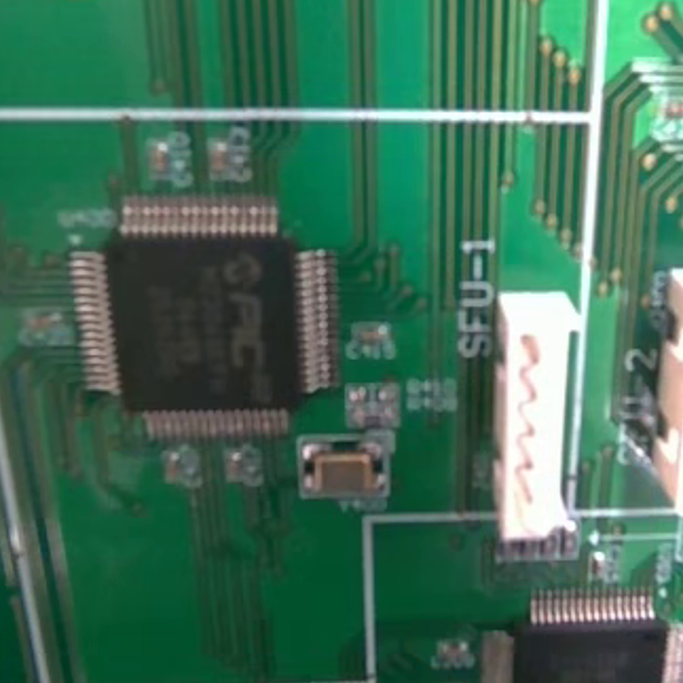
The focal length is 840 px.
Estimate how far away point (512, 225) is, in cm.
4.5
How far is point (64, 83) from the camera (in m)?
0.041
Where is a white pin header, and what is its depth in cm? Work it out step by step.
Location: (536, 421)
Edge pixels: (532, 542), (538, 293)
Size in the image = √((538 − 532)² + (542 − 293)²) = 249 px
Real size ≈ 1.4 cm
Distance = focal length × real size / size in the image = 840 × 1.4 / 249 = 4.7 cm
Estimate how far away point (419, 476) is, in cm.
5.0
